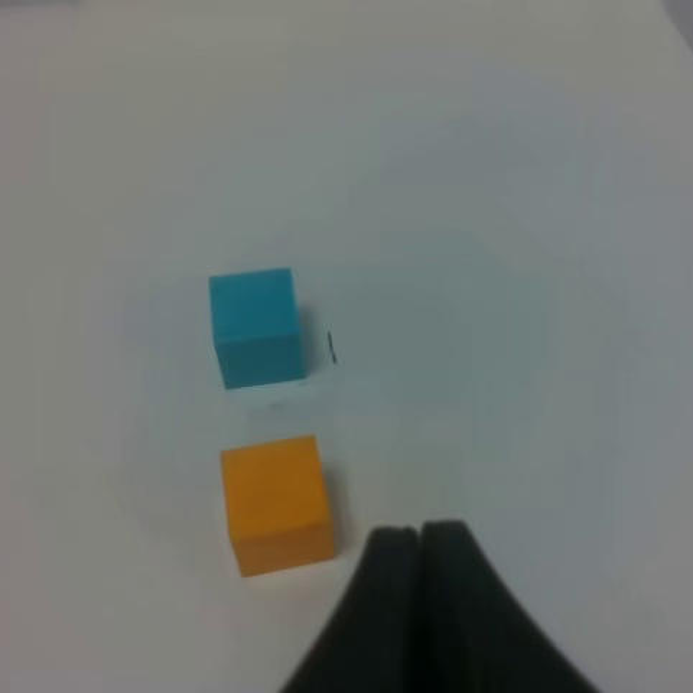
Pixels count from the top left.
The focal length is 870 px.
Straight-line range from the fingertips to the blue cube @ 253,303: 30.3 centimetres.
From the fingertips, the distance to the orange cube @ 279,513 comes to 23.4 centimetres.
